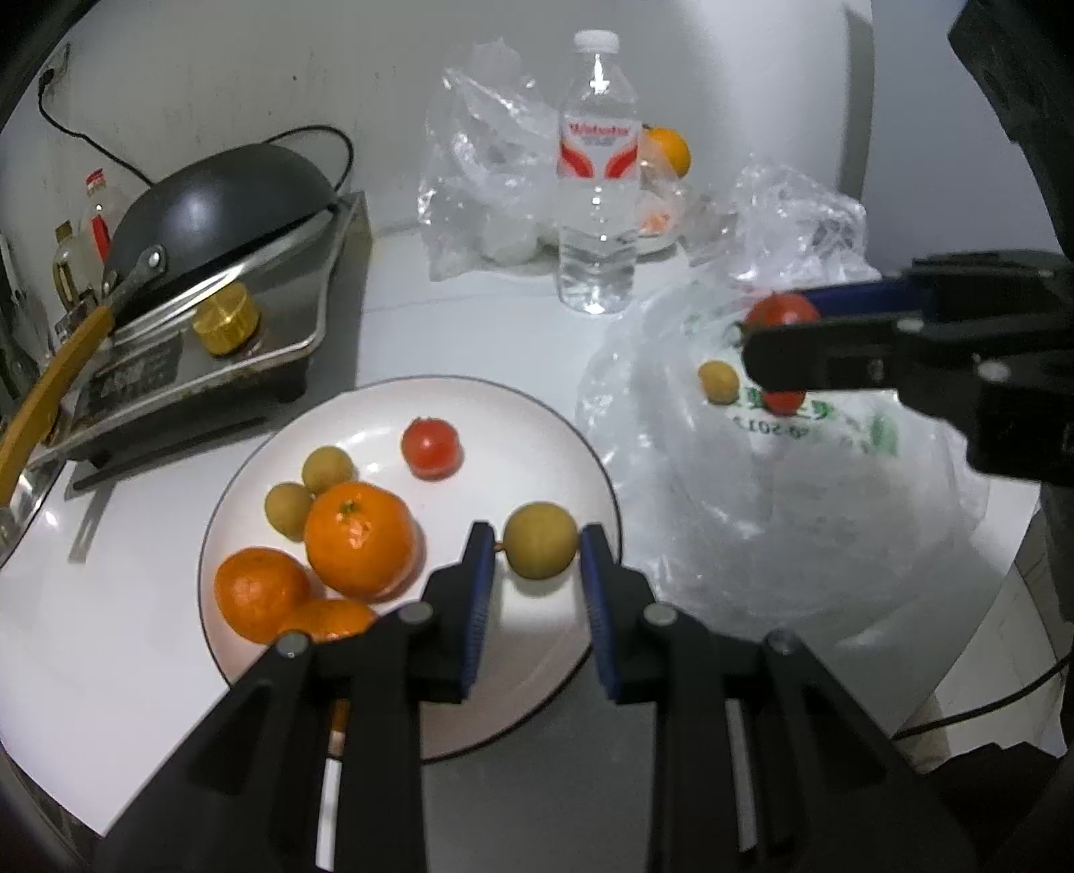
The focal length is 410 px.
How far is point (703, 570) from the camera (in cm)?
15.2
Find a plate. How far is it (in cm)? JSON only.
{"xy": [523, 452], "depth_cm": 18.7}
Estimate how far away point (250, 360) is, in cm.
17.8
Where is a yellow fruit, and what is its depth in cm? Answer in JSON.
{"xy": [672, 146], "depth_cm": 44.3}
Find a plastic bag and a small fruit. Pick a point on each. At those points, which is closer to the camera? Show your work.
Plastic bag: at (825, 516), depth ≈ 16.8 cm
Small fruit: at (538, 532), depth ≈ 11.6 cm
Comparison: 11.6 < 16.8
Closer: small fruit
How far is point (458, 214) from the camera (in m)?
0.340
